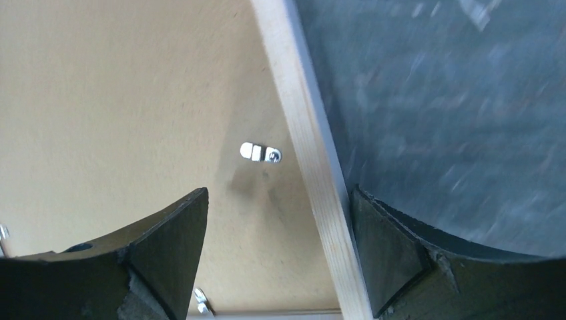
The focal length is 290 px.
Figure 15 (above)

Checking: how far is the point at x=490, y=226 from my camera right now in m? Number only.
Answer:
0.134
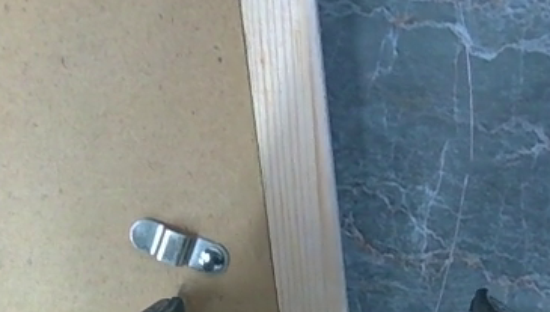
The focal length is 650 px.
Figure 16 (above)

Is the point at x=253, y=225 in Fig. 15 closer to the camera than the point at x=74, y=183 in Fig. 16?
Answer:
nope
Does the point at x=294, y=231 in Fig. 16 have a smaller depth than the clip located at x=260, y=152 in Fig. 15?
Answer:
yep
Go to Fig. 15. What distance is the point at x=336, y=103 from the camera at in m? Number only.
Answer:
0.147
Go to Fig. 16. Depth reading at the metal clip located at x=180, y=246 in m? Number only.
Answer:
0.152
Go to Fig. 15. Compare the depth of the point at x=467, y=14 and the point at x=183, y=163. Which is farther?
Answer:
point at x=183, y=163
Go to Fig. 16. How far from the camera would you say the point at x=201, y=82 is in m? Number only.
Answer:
0.148
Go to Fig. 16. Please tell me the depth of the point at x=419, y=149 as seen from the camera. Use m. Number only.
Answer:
0.154
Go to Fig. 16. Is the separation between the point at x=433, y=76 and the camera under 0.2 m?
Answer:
yep
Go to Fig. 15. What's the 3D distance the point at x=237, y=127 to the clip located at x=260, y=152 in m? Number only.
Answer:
0.021
